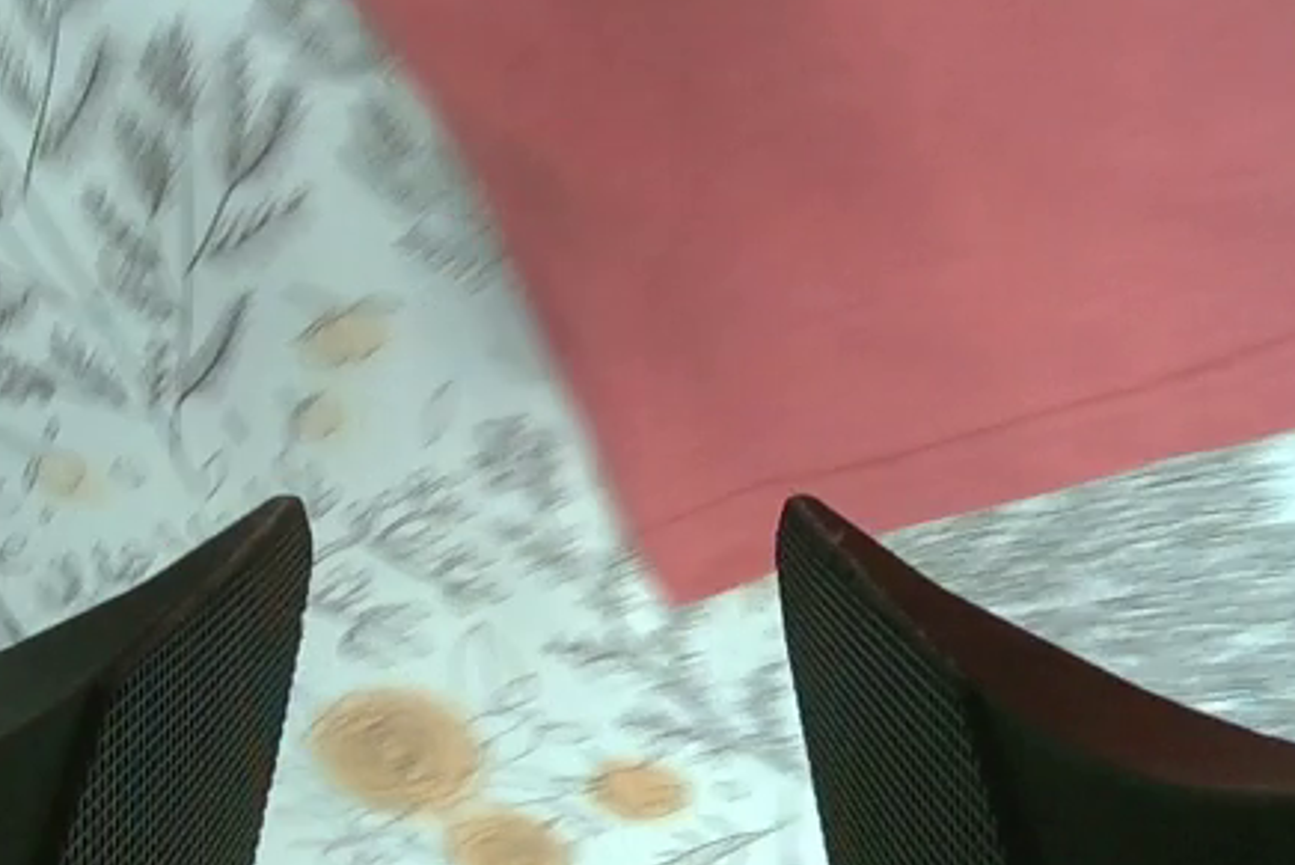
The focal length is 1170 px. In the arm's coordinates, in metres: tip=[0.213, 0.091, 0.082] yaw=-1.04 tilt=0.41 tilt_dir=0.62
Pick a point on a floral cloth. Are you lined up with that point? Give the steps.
Floral cloth: pixel (19, 156)
Going straight down, the gripper lands at: (557, 318)
Offset right in the image ~ -0.091 m
Offset up in the image ~ 0.028 m
Image right, in the arm's axes = (cos(yaw), sin(yaw)) = (cos(-1.04), sin(-1.04)) = (0.506, -0.862)
Image up, in the arm's axes = (-sin(yaw), cos(yaw)) = (0.862, 0.506)
Move = offset right * image right + offset up * image up = -0.091 * (0.506, -0.862) + 0.028 * (0.862, 0.506) = (-0.022, 0.093) m
New position = tip + move = (0.213, 0.091) + (-0.022, 0.093) = (0.191, 0.184) m
Length of the move = sqrt((-0.022)**2 + 0.093**2) = 0.096 m
Lined up (within 0.02 m)? 0.096 >= 0.02, so no
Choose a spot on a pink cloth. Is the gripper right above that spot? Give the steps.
Pink cloth: pixel (954, 52)
Going straight down, the gripper lands at: (557, 318)
Offset right in the image ~ 0.061 m
Offset up in the image ~ 0.048 m
Image right, in the arm's axes = (cos(yaw), sin(yaw)) = (cos(-1.04), sin(-1.04)) = (0.506, -0.862)
Image up, in the arm's axes = (-sin(yaw), cos(yaw)) = (0.862, 0.506)
Move = offset right * image right + offset up * image up = 0.061 * (0.506, -0.862) + 0.048 * (0.862, 0.506) = (0.072, -0.028) m
New position = tip + move = (0.213, 0.091) + (0.072, -0.028) = (0.285, 0.063) m
Length of the move = sqrt(0.072**2 + (-0.028)**2) = 0.077 m
Lined up (within 0.02 m)? 0.077 >= 0.02, so no
